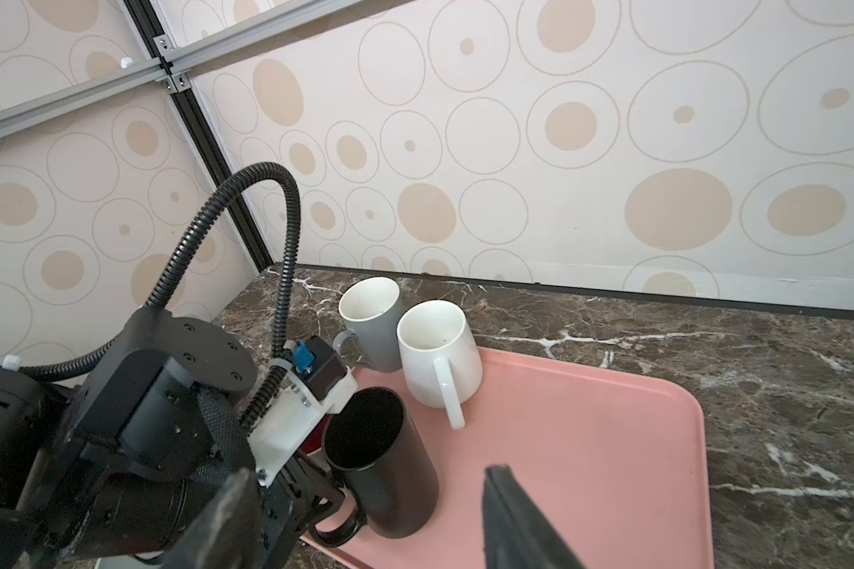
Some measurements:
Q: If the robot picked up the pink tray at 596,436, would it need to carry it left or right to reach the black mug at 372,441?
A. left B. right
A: A
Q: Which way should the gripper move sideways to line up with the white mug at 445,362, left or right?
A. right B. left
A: A
